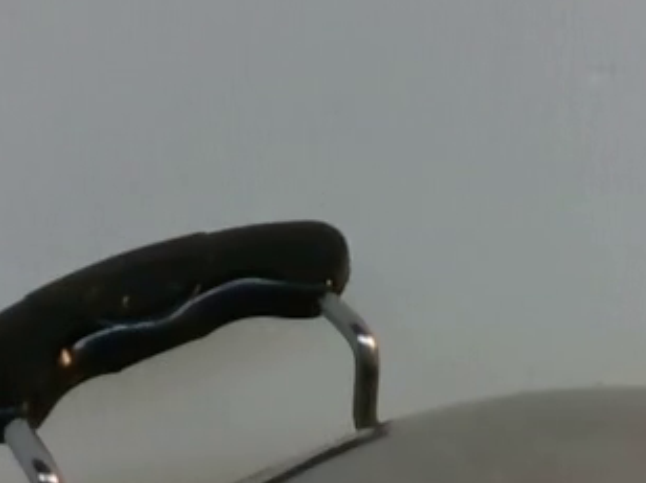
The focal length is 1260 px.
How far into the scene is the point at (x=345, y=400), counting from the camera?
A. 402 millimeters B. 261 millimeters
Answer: A
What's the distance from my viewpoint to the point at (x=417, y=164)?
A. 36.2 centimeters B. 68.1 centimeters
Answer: A
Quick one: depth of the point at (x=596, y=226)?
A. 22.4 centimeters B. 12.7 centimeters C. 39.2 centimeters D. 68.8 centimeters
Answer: C
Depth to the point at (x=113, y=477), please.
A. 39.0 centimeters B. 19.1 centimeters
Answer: A
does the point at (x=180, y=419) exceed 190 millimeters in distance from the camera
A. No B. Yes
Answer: B
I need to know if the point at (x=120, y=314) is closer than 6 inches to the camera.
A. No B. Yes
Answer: A
